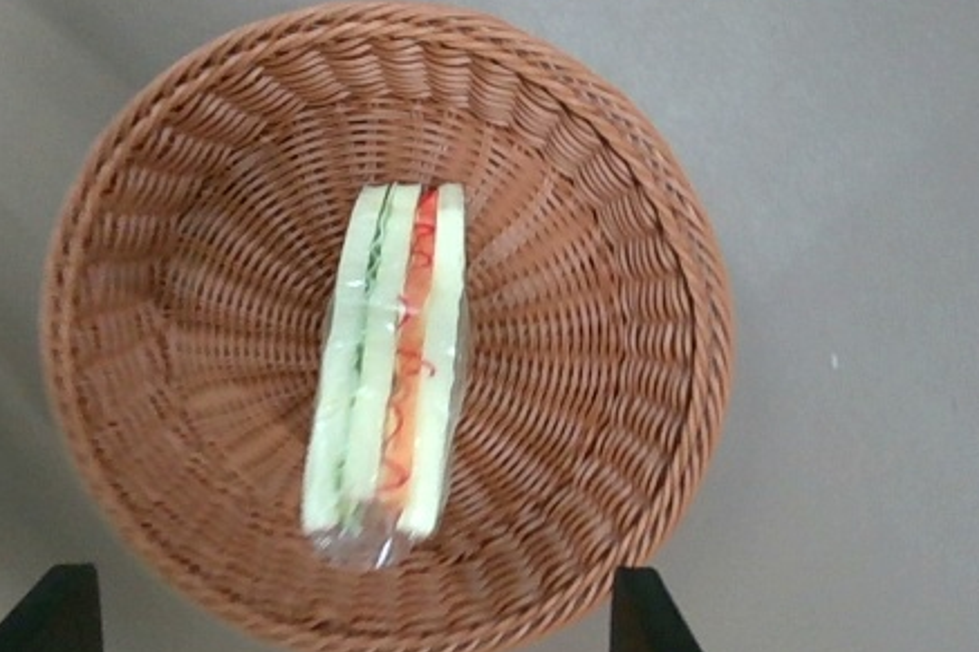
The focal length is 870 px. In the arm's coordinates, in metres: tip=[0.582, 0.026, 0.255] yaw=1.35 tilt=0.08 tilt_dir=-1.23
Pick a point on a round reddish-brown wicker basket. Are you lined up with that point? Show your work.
Round reddish-brown wicker basket: at (209, 205)
Going straight down, the gripper lands at: (424, 344)
Gap right in the picture ≈ -0.104 m
Gap up in the picture ≈ 0.046 m
Picture right, in the arm's axes = (cos(yaw), sin(yaw)) = (cos(1.35), sin(1.35)) = (0.219, 0.976)
Picture up, in the arm's axes = (-sin(yaw), cos(yaw)) = (-0.976, 0.219)
Move = gap right * picture right + gap up * picture up = -0.104 * (0.219, 0.976) + 0.046 * (-0.976, 0.219) = (-0.068, -0.091) m
Goal = tip + move = (0.582, 0.026) + (-0.068, -0.091) = (0.514, -0.065) m
Length of the move = sqrt((-0.068)^2 + (-0.091)^2) = 0.114 m
Lined up (within 0.02 m)? 0.114 >= 0.02, so no
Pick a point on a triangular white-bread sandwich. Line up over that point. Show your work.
Triangular white-bread sandwich: at (384, 422)
Going straight down, the gripper lands at: (424, 344)
Gap right in the picture ≈ -0.014 m
Gap up in the picture ≈ -0.024 m
Picture right, in the arm's axes = (cos(yaw), sin(yaw)) = (cos(1.35), sin(1.35)) = (0.219, 0.976)
Picture up, in the arm's axes = (-sin(yaw), cos(yaw)) = (-0.976, 0.219)
Move = gap right * picture right + gap up * picture up = -0.014 * (0.219, 0.976) + (-0.024) * (-0.976, 0.219) = (0.020, -0.019) m
Goal = tip + move = (0.582, 0.026) + (0.020, -0.019) = (0.602, 0.007) m
Length of the move = sqrt(0.020^2 + (-0.019)^2) = 0.028 m
Lined up before the move (within 0.02 m)? 0.028 >= 0.02, so no
